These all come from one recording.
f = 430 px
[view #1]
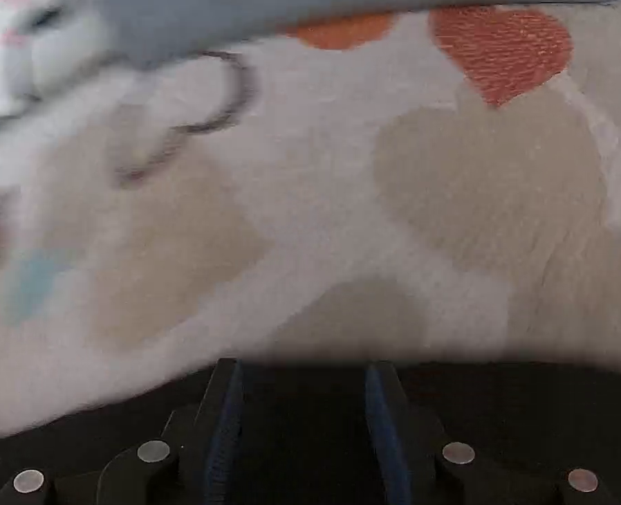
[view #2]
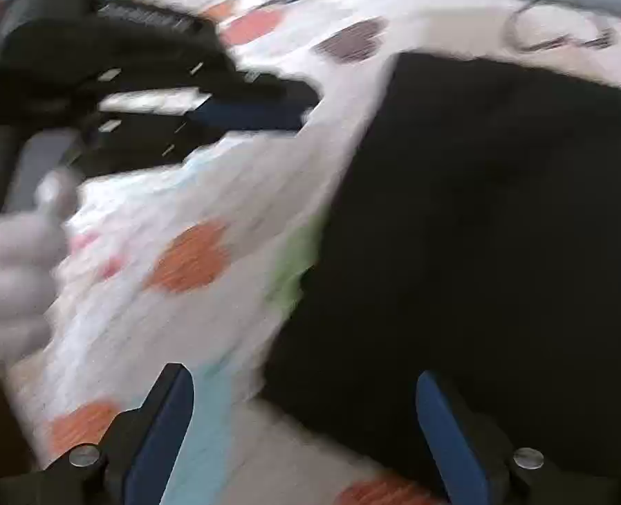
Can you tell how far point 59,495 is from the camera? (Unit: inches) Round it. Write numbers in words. Two inches.
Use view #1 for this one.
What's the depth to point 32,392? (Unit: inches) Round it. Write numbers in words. Eight inches.
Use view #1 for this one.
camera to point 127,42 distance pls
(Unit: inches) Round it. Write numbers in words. Eleven inches.
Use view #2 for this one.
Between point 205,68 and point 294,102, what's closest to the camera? Point 205,68.
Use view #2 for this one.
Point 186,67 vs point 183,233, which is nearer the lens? Point 186,67.
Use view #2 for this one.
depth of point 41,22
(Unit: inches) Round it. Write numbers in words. Four inches.
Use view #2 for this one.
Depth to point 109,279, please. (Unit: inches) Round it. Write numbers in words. Ten inches.
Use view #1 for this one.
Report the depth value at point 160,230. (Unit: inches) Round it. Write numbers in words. Nine inches.
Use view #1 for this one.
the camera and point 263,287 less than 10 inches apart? Yes.
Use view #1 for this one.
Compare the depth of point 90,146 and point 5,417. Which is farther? Point 90,146.
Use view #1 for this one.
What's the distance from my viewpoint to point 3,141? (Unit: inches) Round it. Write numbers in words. Thirteen inches.
